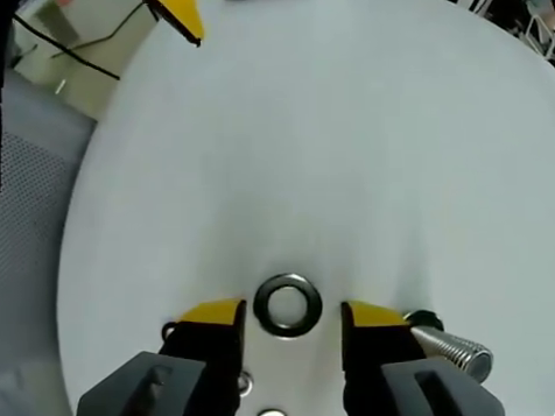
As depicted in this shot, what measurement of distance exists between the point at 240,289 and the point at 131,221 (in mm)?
82

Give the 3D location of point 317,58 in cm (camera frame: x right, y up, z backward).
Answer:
(3.0, 11.4, -16.3)

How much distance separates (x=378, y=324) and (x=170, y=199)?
12.9cm

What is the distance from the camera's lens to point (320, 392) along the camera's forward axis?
0.363 ft

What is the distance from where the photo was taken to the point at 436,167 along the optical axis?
13.8cm

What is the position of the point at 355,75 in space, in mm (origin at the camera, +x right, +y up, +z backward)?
(57, 98, -158)

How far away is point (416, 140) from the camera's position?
0.471ft

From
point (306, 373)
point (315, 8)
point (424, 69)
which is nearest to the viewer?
point (306, 373)

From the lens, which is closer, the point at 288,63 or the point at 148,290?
the point at 148,290

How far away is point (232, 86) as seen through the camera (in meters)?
0.160

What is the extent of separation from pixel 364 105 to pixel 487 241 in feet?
0.428

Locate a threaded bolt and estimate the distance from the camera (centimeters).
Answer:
[449, 352], 6.6 centimeters

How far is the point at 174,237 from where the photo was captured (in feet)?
0.445

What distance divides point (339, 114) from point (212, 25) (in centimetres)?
15.5

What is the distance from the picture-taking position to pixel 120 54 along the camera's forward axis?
1.233 meters

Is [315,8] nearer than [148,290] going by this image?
No

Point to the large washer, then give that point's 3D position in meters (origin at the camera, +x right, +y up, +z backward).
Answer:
[288, 304], at (0.006, -0.051, -0.124)

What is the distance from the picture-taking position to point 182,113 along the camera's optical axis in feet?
0.513

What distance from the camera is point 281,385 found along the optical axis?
113 mm
